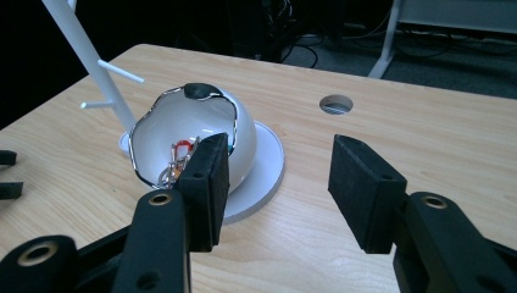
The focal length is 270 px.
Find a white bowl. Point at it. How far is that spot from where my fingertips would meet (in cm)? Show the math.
Where the fingertips would meet: pixel (278, 161), depth ≈ 11.2 cm
White bowl: pixel (194, 111), depth ≈ 32.5 cm
Forward = object depth − fingertip depth = 32.5 − 11.2 = 21.3 cm
Right of the fingertips ≈ -8.7 cm
Down from the fingertips ≈ -4.9 cm
Total distance = √(forward² + right² + down²) = √(21.3² + (-8.7)² + (-4.9)²) = 23.5 cm
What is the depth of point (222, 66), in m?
0.533
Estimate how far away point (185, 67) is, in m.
0.552
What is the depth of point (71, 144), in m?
0.431
